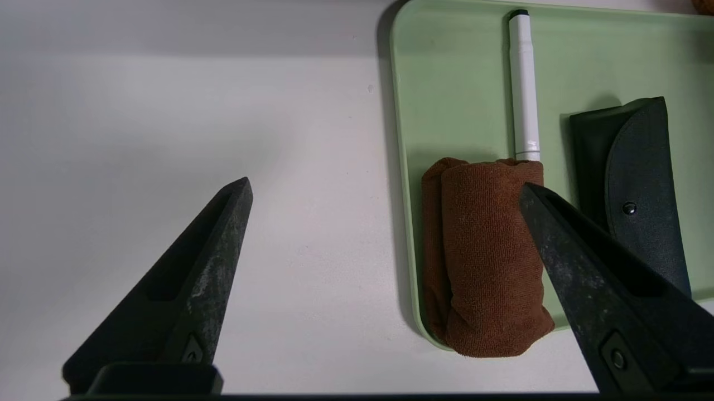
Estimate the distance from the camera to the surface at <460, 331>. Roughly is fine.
235 mm
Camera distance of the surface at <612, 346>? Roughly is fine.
79 mm
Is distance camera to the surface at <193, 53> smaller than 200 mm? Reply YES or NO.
NO
